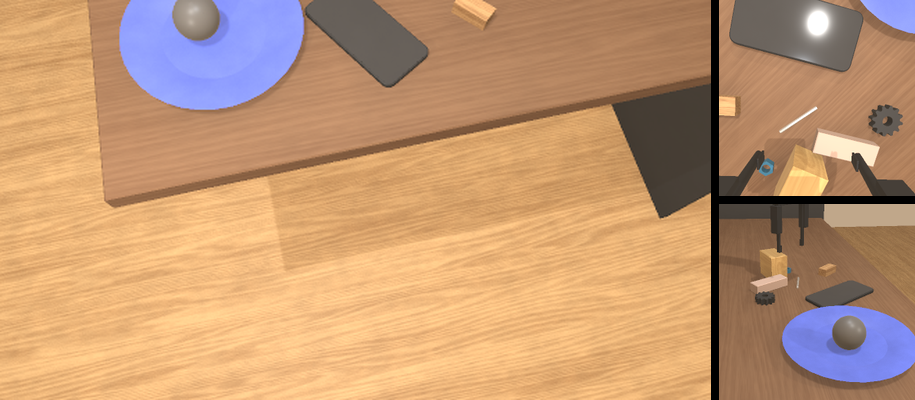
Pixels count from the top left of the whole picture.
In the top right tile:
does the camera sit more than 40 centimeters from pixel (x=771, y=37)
nope
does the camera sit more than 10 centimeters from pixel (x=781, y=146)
yep
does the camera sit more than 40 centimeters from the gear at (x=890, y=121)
nope
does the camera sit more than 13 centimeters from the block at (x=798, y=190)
yep
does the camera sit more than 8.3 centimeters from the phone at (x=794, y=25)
yep
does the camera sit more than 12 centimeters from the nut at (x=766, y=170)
yep
